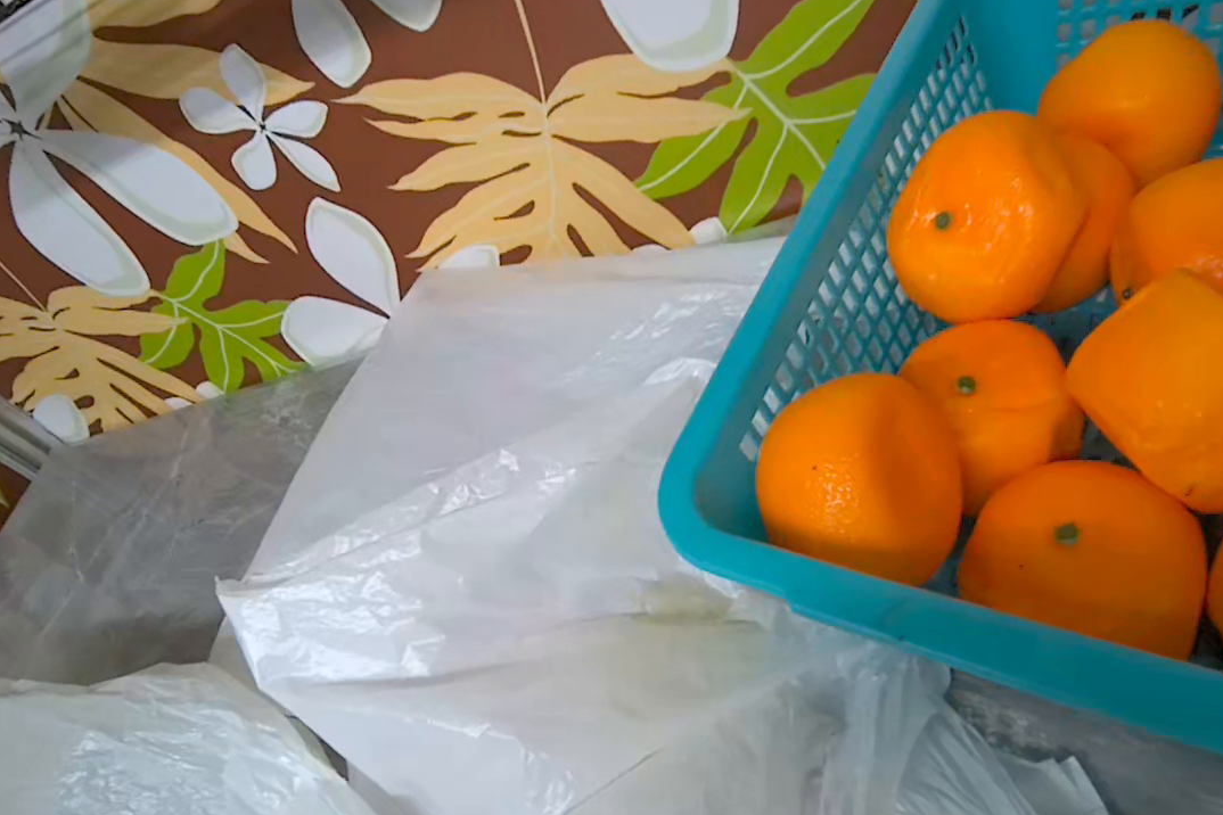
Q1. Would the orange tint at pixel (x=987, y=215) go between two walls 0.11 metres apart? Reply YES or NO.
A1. YES

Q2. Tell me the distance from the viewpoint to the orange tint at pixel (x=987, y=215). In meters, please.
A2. Approx. 0.288 metres

